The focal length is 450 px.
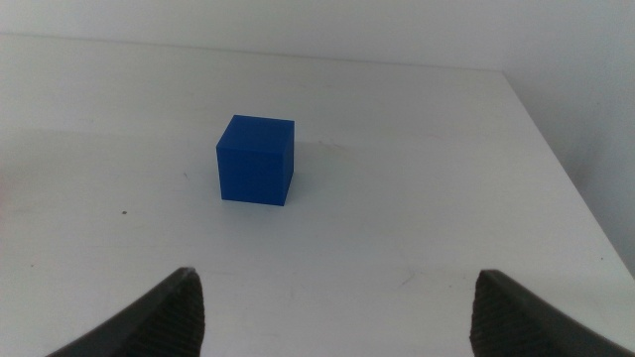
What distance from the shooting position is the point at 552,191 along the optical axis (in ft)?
1.356

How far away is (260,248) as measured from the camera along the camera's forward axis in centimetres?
33.2

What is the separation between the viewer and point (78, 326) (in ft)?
0.889

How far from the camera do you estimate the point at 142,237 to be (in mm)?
332

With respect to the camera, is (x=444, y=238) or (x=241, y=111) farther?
(x=241, y=111)

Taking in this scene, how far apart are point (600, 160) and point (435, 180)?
344 mm

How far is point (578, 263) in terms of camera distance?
13.45 inches

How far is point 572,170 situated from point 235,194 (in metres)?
0.553

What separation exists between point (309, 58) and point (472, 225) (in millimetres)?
361

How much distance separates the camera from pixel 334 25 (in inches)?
24.06

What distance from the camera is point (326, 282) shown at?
311mm

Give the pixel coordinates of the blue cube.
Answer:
(256, 158)

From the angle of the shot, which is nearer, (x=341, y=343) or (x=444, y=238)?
(x=341, y=343)

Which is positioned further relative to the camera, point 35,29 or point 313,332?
point 35,29

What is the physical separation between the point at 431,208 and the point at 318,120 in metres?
0.168

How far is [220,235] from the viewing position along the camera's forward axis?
339 millimetres

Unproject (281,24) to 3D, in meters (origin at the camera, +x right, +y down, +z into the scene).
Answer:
(-0.050, -0.209, 0.613)

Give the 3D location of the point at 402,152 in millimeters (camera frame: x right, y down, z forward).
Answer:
(85, -25, 449)
